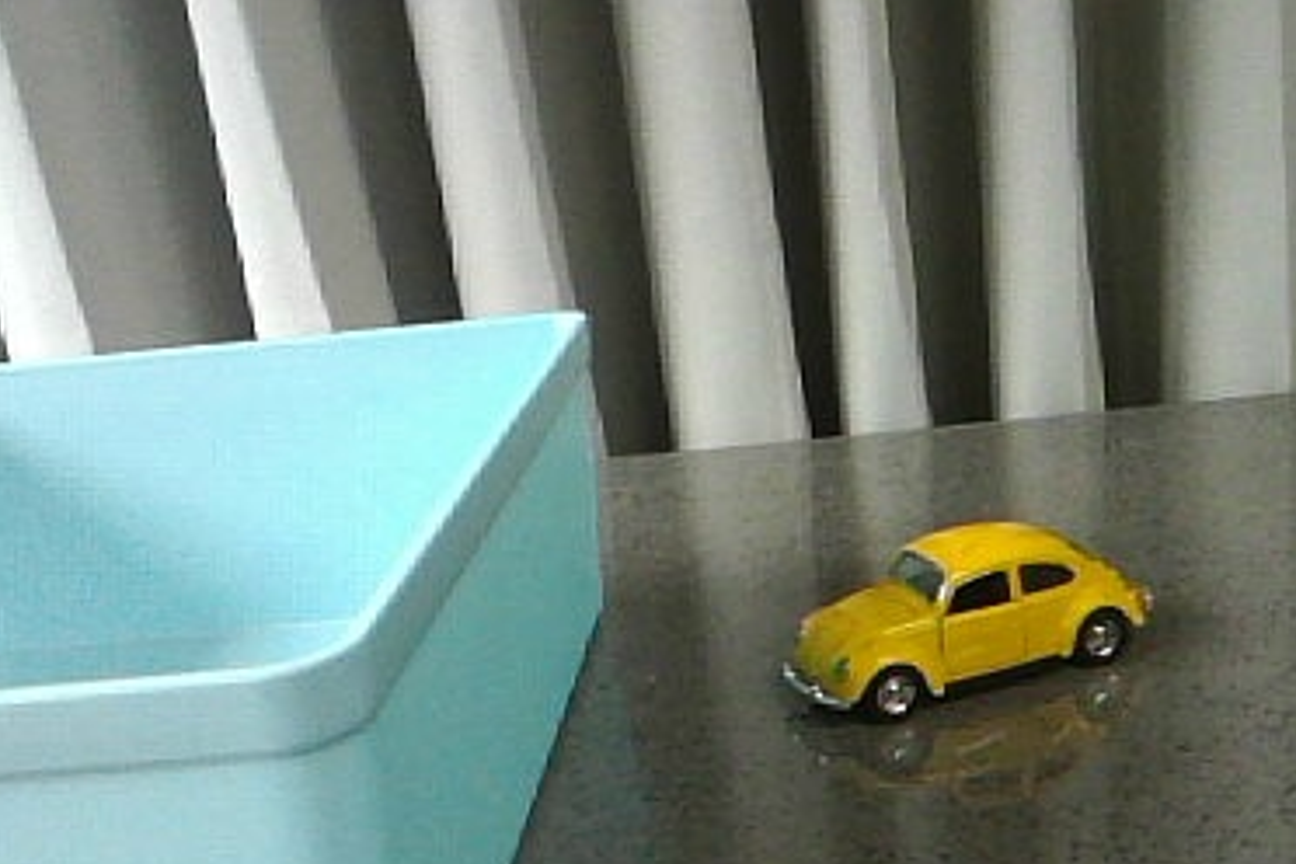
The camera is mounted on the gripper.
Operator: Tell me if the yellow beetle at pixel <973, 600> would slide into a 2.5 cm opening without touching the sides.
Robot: No.
